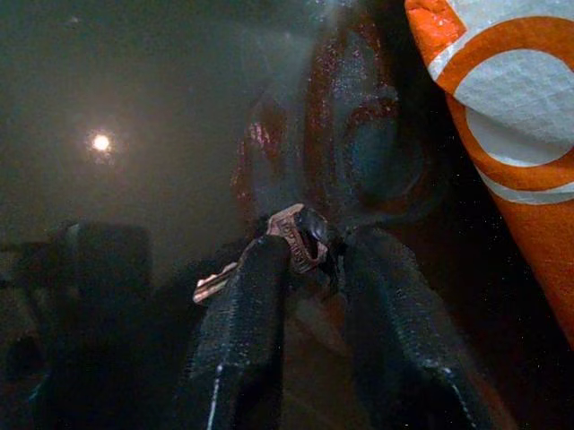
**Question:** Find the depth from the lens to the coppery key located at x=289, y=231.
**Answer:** 10.3 centimeters

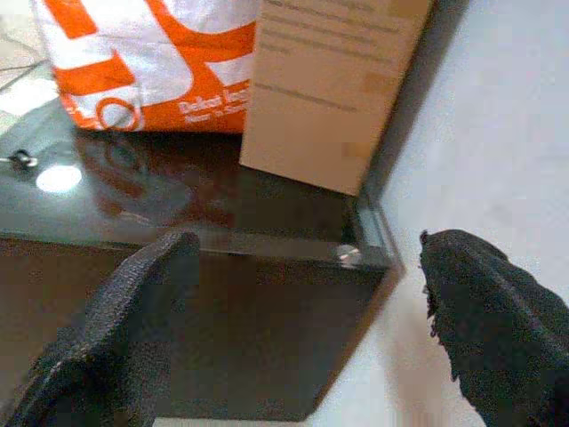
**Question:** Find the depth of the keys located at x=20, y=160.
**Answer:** 45.8 centimeters

